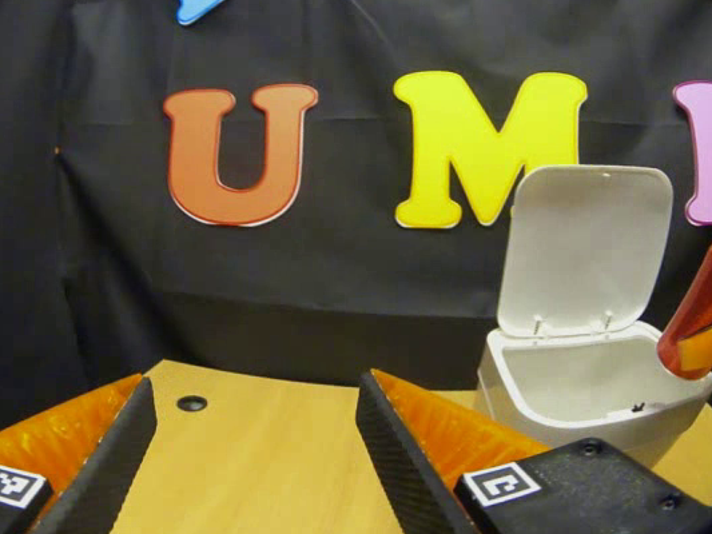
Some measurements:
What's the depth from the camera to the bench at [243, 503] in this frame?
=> About 458 mm.
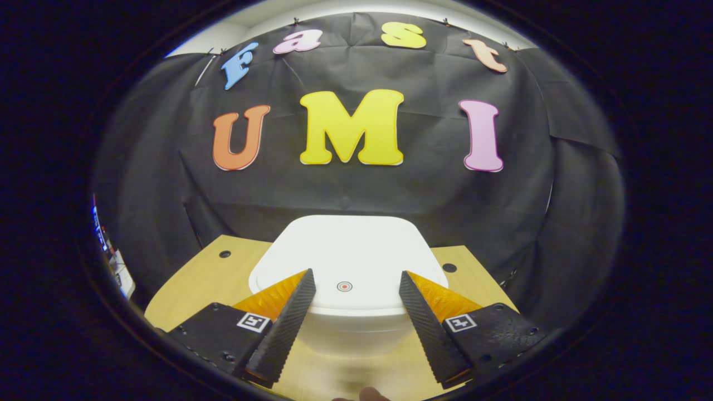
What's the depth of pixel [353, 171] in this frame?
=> About 567 mm.
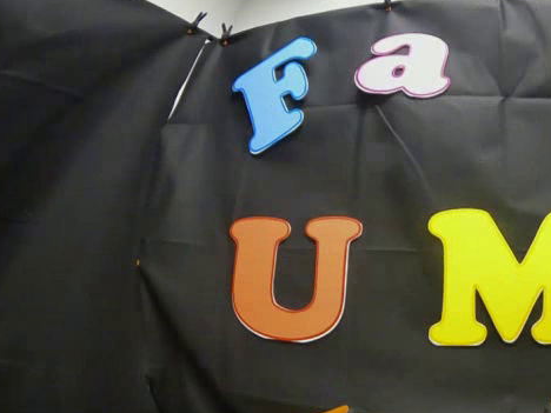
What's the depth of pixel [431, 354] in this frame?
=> About 570 mm.
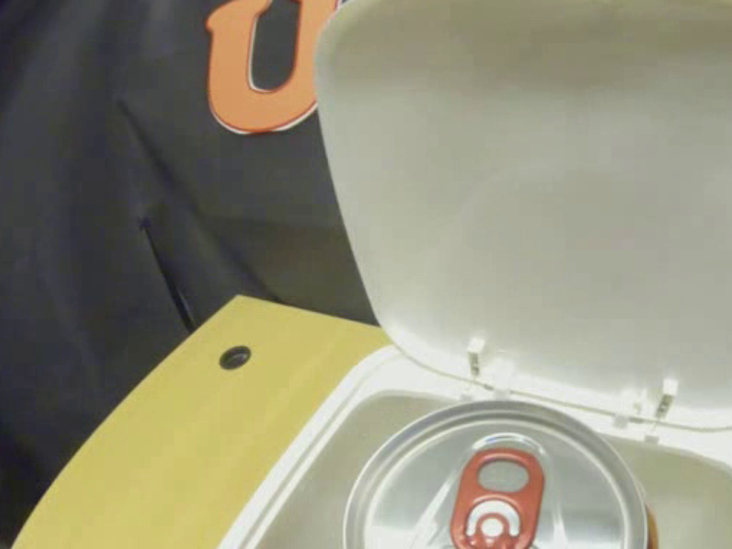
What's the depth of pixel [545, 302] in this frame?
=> About 162 mm.
